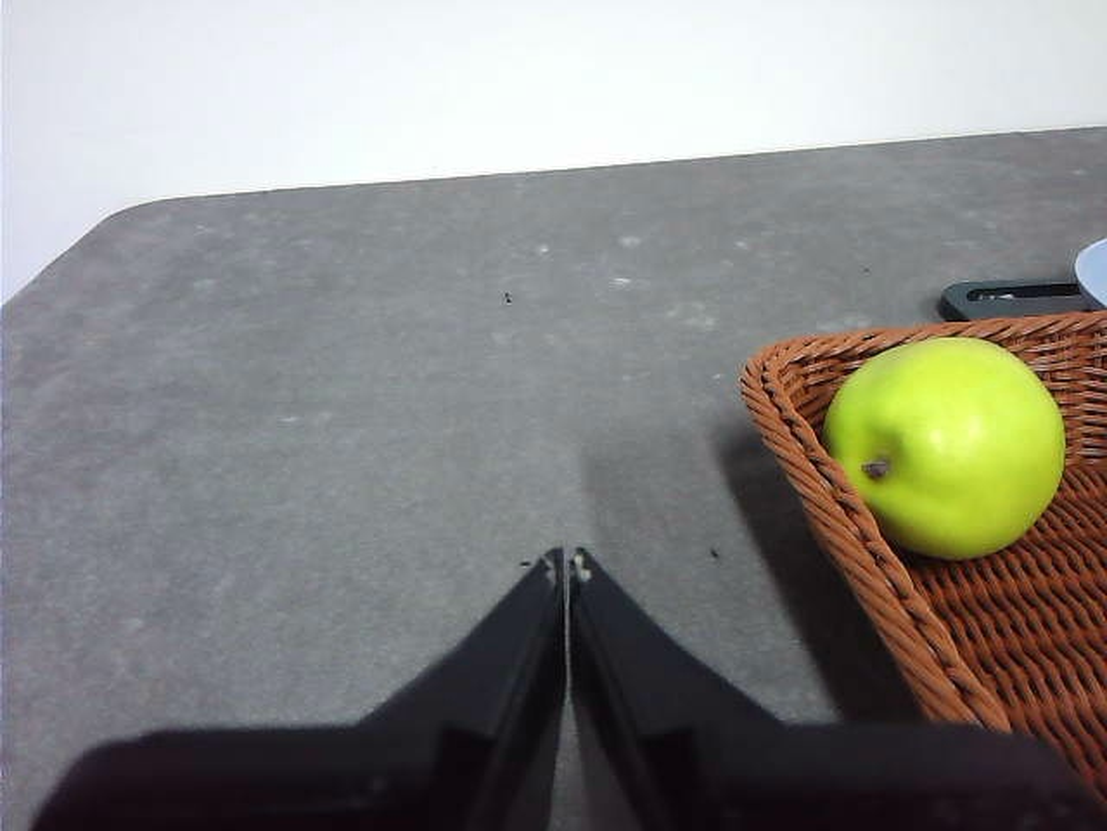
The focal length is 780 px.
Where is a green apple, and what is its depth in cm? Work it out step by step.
Location: (943, 431)
Opposite edges: (891, 349), (1016, 538)
Apparent span = sqrt((1016 - 891)^2 + (538 - 349)^2) = 227 px
True span ≈ 7.0 cm
Distance from the camera = focal length * true span / apparent span = 780 * 7.0 / 227 = 24.1 cm
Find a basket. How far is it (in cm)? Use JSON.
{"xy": [997, 639], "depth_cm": 24.4}
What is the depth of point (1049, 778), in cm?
5.2
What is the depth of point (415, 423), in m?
0.383
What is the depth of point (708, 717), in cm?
7.9
